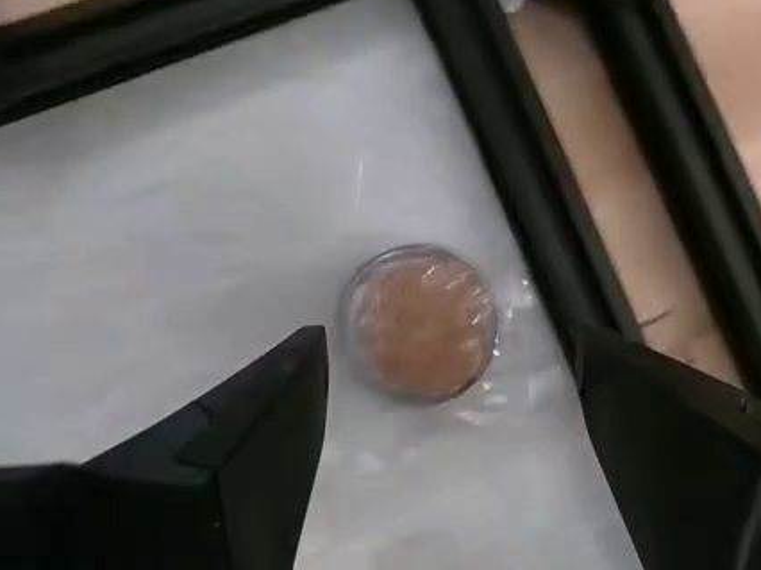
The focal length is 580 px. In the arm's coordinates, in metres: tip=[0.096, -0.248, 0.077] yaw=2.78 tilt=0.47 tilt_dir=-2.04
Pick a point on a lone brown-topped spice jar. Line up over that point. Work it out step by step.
Lone brown-topped spice jar: at (420, 324)
Going straight down, the gripper lands at: (435, 340)
Error right in the picture ≈ -0.004 m
Error up in the picture ≈ 0.004 m
Picture right, in the arm's axes = (cos(yaw), sin(yaw)) = (cos(2.78), sin(2.78)) = (-0.935, 0.354)
Picture up, in the arm's axes = (-sin(yaw), cos(yaw)) = (-0.354, -0.935)
Move = error right * picture right + error up * picture up = -0.004 * (-0.935, 0.354) + 0.004 * (-0.354, -0.935) = (0.002, -0.005) m
Goal = tip + move = (0.096, -0.248) + (0.002, -0.005) = (0.098, -0.253) m
Distance to move = sqrt(0.002^2 + (-0.005)^2) = 0.005 m
Lined up before the move (within 0.02 m)? 0.005 < 0.02, so yes
